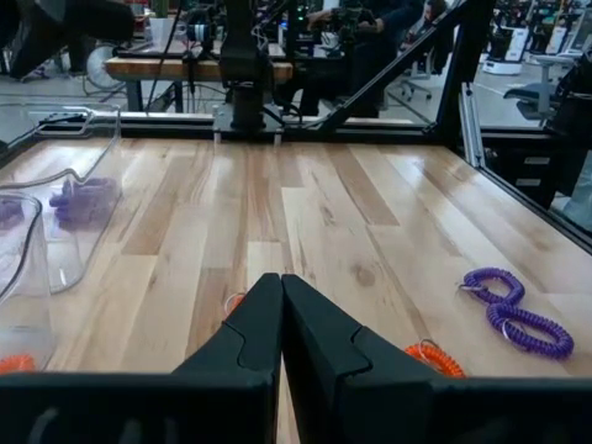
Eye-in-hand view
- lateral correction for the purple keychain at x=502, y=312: right
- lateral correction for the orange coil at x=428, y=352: right
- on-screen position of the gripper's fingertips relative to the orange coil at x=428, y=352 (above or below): above
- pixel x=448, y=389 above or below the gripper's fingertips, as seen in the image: below
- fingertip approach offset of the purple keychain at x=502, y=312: 180 mm
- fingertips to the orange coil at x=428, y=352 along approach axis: 132 mm
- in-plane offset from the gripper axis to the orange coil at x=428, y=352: right by 112 mm; down by 119 mm
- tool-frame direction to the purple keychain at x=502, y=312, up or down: down
